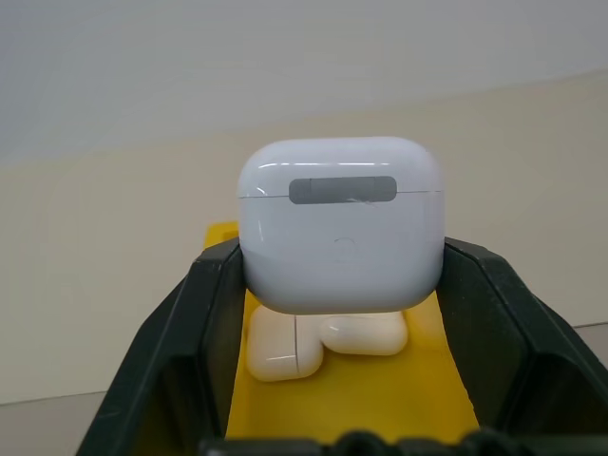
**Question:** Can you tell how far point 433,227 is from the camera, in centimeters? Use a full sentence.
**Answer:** The z-distance from the camera to point 433,227 is 8.5 cm.

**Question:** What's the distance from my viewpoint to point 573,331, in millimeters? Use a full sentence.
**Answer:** The distance between the lens and point 573,331 is 62 mm.

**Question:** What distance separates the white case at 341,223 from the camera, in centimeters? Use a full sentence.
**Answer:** The camera sees the white case at 341,223 at a depth of 8.5 cm.

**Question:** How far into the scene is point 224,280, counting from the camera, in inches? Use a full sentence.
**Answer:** The range from the camera to point 224,280 is 3.1 in.

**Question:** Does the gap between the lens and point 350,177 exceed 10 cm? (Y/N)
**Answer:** N.

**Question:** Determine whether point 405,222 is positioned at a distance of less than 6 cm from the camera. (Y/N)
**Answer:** N.

